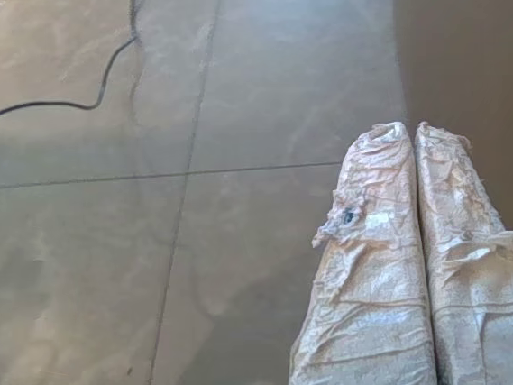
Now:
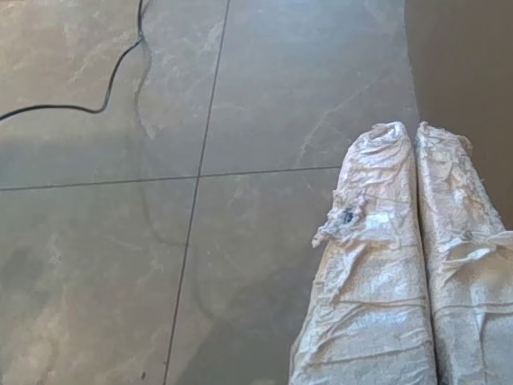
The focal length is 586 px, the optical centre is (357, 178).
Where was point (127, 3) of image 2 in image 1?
[117, 1]
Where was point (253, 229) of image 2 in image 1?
[241, 226]
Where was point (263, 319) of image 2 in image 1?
[250, 315]
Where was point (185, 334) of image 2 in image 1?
[172, 329]
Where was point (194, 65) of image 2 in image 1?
[183, 63]
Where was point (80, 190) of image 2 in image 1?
[68, 188]
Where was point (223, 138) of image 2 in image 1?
[211, 135]
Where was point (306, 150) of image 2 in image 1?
[295, 147]
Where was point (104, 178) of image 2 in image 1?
[92, 176]
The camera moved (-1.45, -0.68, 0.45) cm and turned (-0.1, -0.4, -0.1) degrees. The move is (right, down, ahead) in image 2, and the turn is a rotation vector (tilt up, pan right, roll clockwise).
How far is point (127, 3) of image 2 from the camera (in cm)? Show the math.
Match in image 1: (117, 1)
Lens distortion: small
Corrected for the turn = (117, 1) rotated by (0.1, 0.4, 0.1) degrees = (122, 0)
Shift in x = 122 − 127 = -5 px, too small to triangulate
Estimated depth ≈ 137.7 cm
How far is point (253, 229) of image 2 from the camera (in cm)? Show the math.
Match in image 1: (241, 226)
Lens distortion: small
Corrected for the turn = (241, 226) rotated by (0.1, 0.4, 0.1) degrees = (245, 225)
Shift in x = 245 − 253 = -8 px, too small to triangulate
Estimated depth ≈ 93.5 cm
